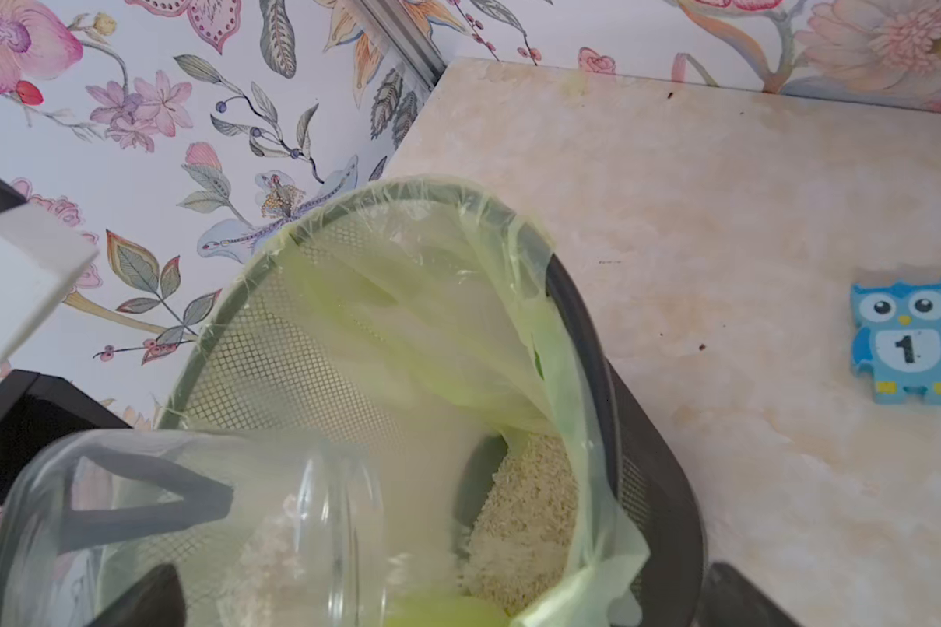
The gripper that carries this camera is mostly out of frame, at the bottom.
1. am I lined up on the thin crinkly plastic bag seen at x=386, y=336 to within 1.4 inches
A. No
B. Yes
A
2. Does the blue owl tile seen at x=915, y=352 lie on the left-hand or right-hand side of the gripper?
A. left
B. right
B
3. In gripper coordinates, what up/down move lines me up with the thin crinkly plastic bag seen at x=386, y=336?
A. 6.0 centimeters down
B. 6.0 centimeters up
A
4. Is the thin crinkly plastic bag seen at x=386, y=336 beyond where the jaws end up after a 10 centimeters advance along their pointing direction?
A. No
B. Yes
B
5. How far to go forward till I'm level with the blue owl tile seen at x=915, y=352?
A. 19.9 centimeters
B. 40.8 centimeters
A
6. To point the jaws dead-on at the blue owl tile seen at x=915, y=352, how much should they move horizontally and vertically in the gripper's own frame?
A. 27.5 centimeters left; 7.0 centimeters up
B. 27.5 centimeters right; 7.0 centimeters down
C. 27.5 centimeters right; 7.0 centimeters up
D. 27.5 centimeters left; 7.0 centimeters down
B
